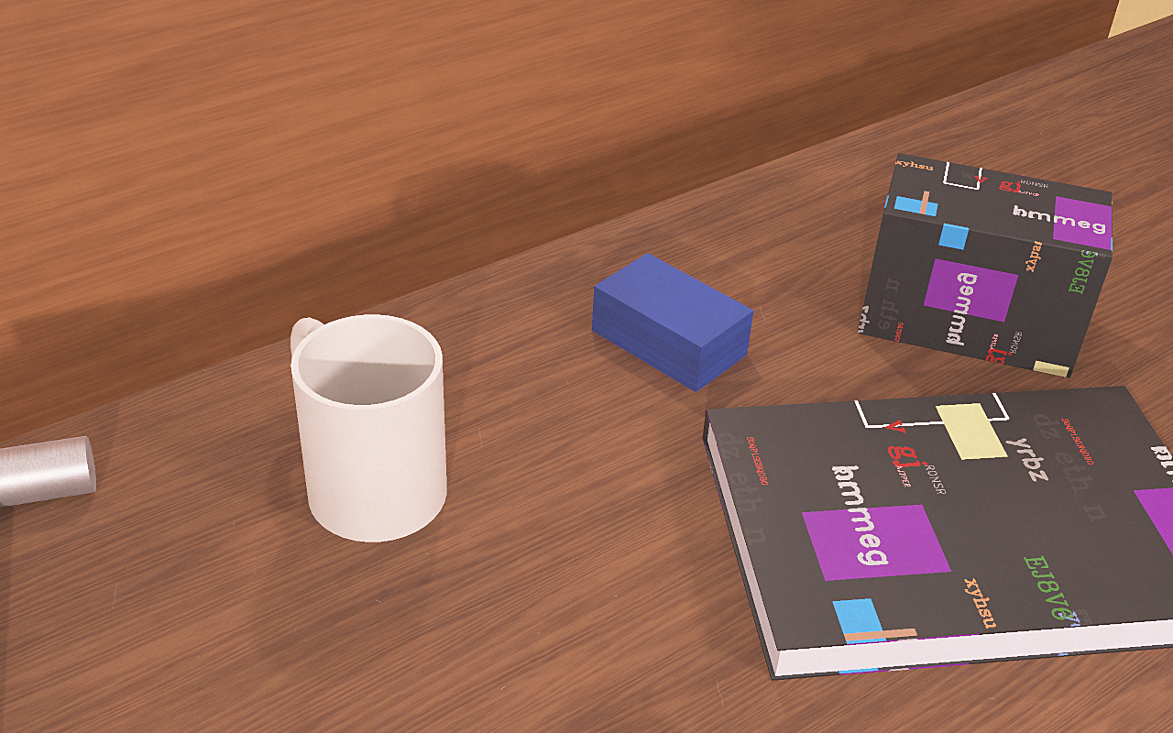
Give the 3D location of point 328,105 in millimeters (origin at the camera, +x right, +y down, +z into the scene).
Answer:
(-186, -188, 978)

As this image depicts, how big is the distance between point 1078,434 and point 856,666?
0.185 metres

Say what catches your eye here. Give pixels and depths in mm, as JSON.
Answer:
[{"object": "box", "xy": [988, 264], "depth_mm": 710}, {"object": "block", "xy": [672, 321], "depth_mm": 714}]

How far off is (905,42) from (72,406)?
84.7 centimetres

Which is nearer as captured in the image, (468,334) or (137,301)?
(468,334)

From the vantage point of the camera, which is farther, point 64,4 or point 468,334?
point 64,4

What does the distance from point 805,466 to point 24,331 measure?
0.573 metres

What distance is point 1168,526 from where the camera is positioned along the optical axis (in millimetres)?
626

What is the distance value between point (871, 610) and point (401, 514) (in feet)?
0.699

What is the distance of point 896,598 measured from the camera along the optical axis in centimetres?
58.5

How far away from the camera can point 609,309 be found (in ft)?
2.410

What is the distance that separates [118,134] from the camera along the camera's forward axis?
0.894 meters

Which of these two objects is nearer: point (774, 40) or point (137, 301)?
point (137, 301)

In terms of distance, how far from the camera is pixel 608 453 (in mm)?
679

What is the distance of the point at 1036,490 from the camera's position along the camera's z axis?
2.101ft

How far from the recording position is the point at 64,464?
624mm

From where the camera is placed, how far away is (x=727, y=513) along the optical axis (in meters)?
0.648

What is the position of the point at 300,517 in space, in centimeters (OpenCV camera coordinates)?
(-13.4, 7.1, 63.6)
